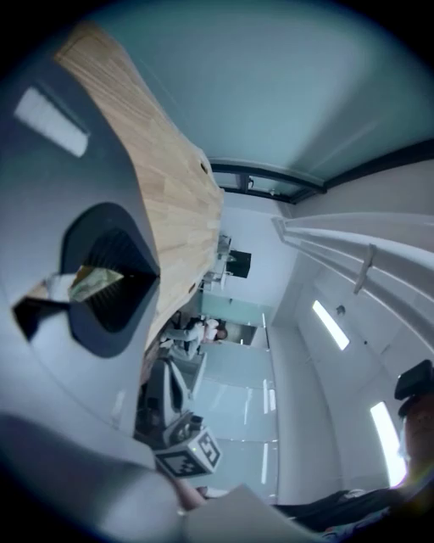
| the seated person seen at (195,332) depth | 2.07 meters |
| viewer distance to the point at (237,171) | 1.11 meters |
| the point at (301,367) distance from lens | 2.63 meters |
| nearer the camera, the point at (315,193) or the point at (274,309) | the point at (315,193) |
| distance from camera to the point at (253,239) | 3.25 meters |
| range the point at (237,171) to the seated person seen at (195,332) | 2.37 meters |
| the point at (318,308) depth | 2.32 meters |
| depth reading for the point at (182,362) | 2.54 meters |
